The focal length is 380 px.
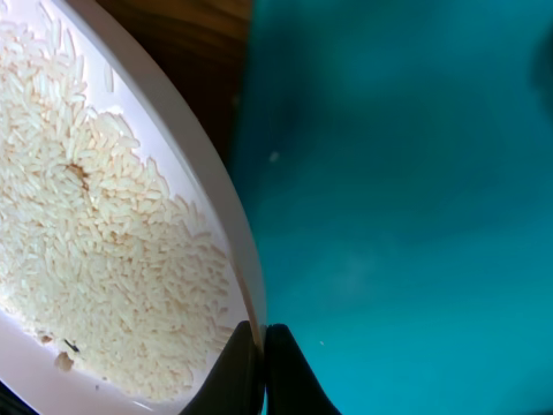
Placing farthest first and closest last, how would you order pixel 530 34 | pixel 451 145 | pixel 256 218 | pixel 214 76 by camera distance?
1. pixel 256 218
2. pixel 214 76
3. pixel 451 145
4. pixel 530 34

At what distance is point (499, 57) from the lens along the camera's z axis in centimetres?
14.2

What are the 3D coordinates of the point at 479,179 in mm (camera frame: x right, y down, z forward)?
(85, -12, 159)

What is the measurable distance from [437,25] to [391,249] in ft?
0.32

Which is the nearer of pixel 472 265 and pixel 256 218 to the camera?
pixel 472 265

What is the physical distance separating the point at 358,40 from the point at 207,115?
0.08 m

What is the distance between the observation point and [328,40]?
157mm

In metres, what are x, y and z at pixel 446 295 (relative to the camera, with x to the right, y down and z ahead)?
(0.082, 0.043, 0.183)

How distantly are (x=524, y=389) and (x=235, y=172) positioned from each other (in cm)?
18.1

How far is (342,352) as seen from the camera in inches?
8.51

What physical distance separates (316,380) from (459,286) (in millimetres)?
139

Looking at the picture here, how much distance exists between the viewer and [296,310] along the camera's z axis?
0.707 ft

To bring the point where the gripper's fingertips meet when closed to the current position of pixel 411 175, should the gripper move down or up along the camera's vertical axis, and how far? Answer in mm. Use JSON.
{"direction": "up", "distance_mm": 48}

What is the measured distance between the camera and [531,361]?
182 mm

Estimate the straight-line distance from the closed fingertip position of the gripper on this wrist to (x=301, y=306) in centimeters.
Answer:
12.2

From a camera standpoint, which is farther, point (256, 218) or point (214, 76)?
point (256, 218)

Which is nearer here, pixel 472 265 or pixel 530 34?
pixel 530 34

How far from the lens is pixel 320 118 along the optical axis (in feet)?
0.56

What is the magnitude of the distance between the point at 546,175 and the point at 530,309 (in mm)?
63

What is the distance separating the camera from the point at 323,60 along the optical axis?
161 millimetres

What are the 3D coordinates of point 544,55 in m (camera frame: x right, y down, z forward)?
(0.096, -0.055, 0.137)

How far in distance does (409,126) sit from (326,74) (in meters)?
0.04

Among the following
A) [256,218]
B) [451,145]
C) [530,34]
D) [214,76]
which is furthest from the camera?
[256,218]

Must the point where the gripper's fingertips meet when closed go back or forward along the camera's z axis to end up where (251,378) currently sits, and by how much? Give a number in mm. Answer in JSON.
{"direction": "back", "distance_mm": 24}

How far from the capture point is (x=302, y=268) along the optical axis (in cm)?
20.4

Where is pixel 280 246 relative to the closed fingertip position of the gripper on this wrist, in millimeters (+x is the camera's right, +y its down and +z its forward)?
(6, -13, 107)

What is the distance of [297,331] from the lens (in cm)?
22.1
